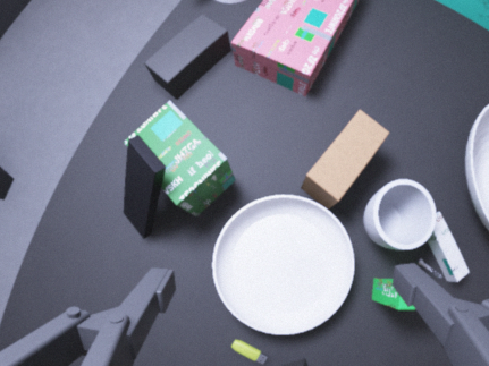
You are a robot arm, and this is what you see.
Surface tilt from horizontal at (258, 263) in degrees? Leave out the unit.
0
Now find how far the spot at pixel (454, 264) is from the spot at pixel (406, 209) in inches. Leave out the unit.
3.4
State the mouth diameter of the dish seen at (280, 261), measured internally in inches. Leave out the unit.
5.3
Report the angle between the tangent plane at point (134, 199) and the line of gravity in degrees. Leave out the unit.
33
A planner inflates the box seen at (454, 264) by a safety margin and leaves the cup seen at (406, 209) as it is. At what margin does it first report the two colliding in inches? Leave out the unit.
0.5
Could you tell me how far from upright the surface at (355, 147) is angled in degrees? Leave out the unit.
90
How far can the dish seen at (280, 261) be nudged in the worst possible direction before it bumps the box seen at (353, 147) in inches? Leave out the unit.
0.3
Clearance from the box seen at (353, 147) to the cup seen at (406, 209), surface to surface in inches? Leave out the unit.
1.0
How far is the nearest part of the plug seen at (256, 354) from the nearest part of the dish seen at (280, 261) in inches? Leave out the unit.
1.2
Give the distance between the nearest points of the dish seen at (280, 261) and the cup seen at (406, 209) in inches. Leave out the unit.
0.8
